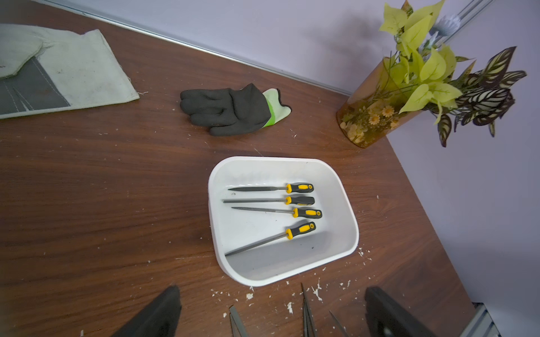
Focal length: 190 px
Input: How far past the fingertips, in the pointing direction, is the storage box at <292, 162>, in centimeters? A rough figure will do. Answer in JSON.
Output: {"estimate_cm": 24}
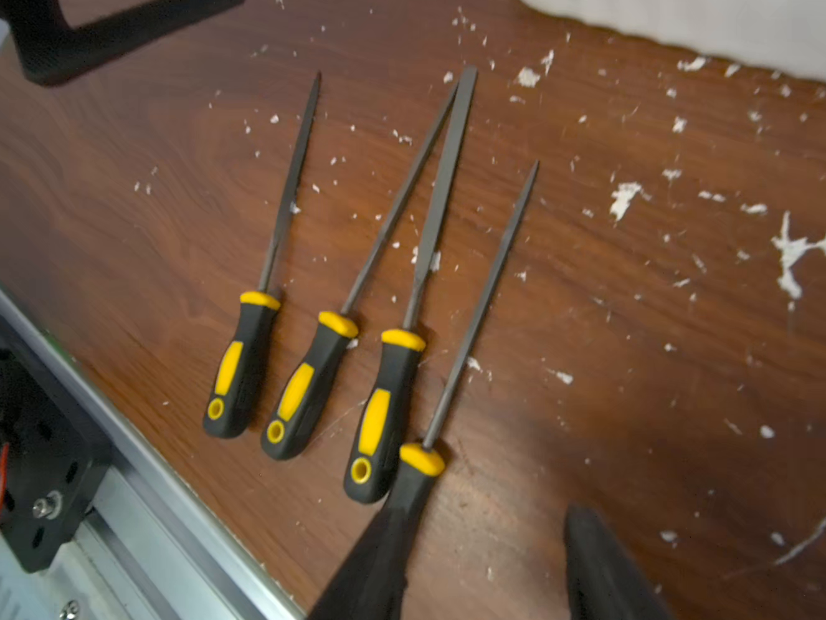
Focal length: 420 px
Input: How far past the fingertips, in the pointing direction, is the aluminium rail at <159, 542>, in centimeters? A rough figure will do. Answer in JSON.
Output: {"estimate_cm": 7}
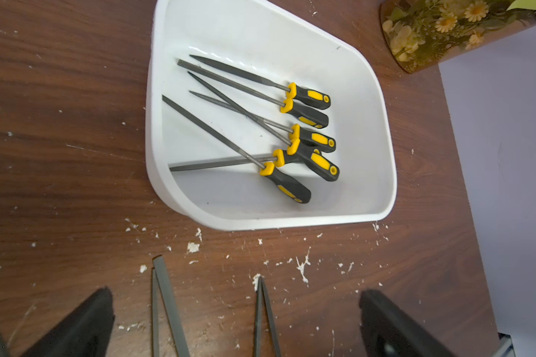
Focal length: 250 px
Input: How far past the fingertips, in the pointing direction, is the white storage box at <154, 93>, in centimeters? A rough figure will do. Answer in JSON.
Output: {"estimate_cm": 7}
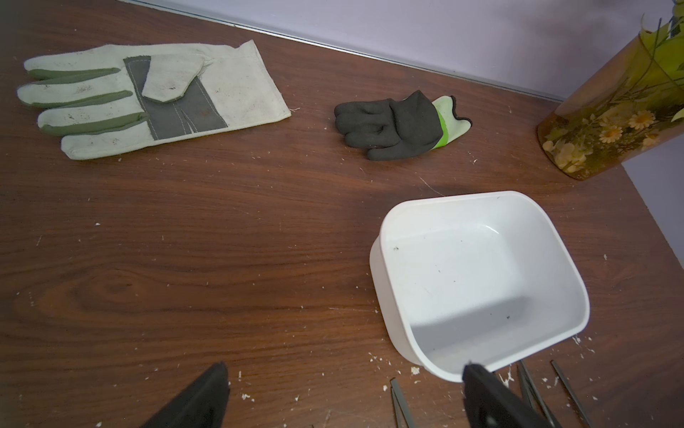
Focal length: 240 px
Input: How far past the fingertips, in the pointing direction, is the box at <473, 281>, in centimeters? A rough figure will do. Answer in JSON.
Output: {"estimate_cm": 19}
